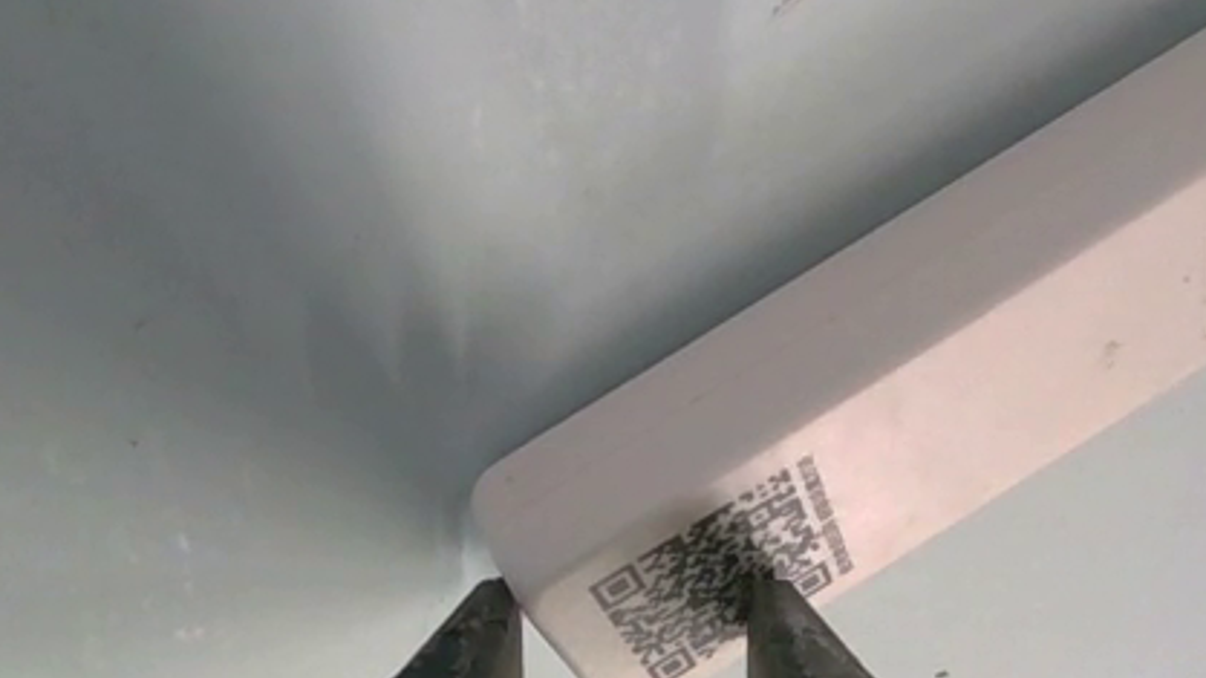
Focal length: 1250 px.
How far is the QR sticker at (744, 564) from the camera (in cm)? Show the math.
Physical size ≈ 2.8 cm
Endpoints: (624, 639), (833, 510)
Size in pixels = sqrt((833 - 624)^2 + (639 - 510)^2) = 246 px
Distance = focal length * physical size / size in pixels = 1250 * 2.8 / 246 = 14.2 cm
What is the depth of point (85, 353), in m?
0.12
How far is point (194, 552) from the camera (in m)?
0.14
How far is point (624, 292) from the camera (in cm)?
13.8
